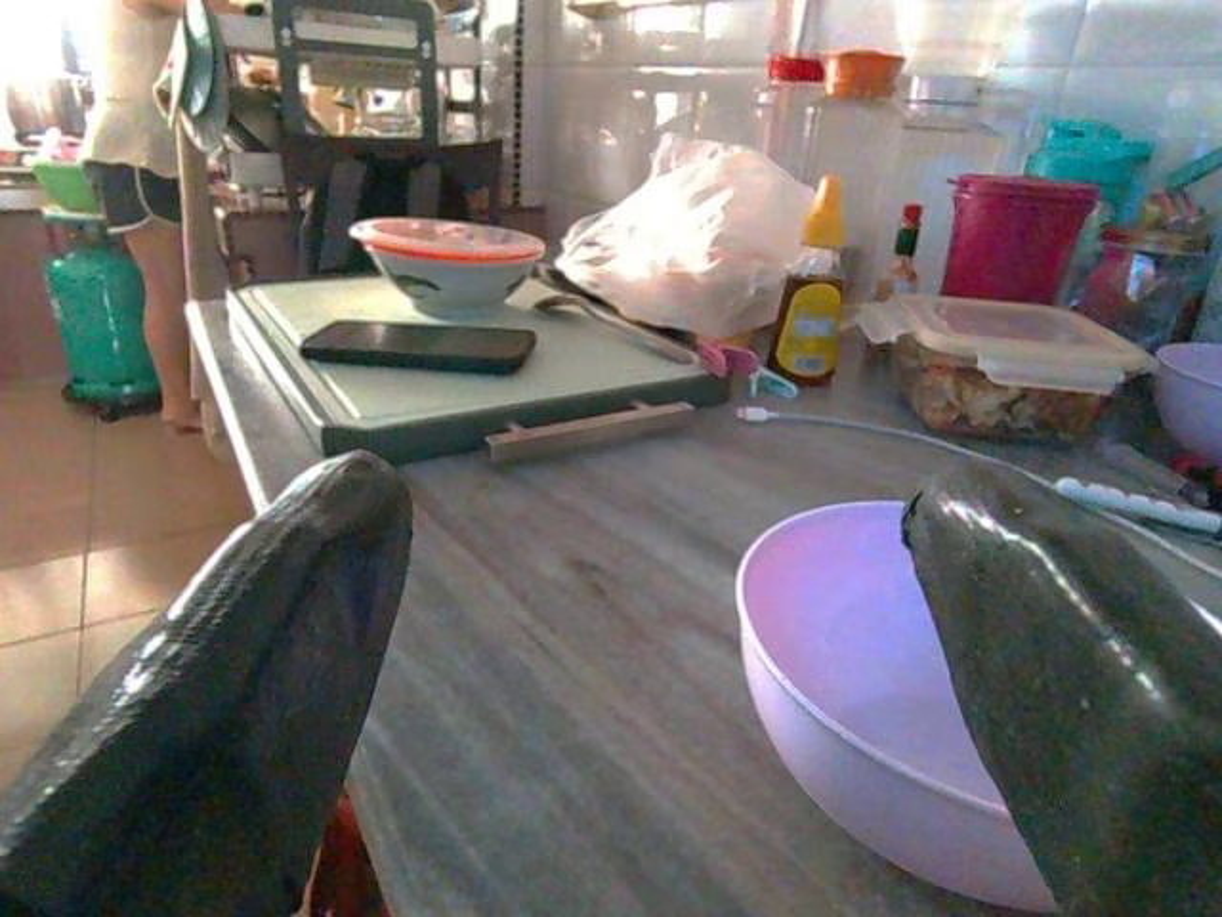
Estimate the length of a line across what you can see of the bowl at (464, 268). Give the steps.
Real size ≈ 12.4 cm
Edge pixels: (374, 260), (528, 274)
Size in pixels = √((528 - 374)² + (274 - 260)²) = 155 px
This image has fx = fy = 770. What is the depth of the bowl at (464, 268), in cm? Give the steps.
Depth = focal length × real size / size in pixels = 770 × 12.4 / 155 = 61.6 cm
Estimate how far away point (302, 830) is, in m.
0.069
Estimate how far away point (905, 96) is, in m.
0.700
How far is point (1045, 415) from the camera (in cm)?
47.3
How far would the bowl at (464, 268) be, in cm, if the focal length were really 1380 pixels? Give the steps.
Depth = focal length × real size / size in pixels = 1380 × 12.4 / 155 = 110.4 cm
